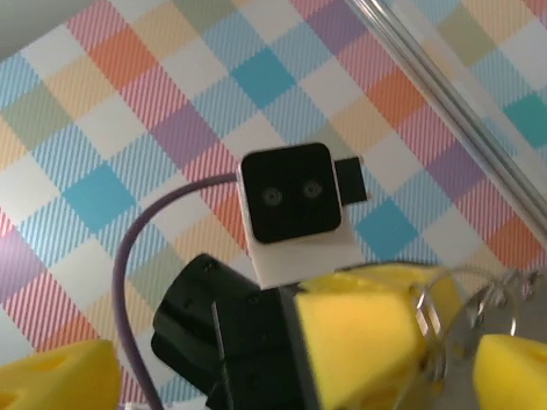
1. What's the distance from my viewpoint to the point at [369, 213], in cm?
around 80 cm
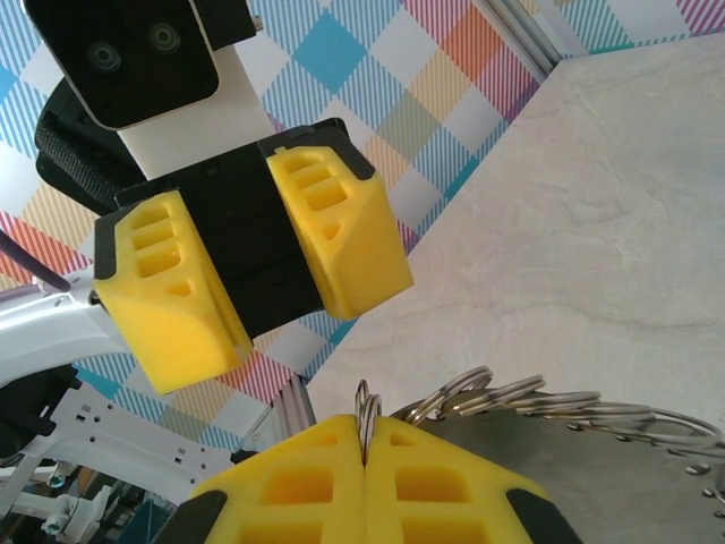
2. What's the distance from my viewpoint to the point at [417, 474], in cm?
around 7 cm
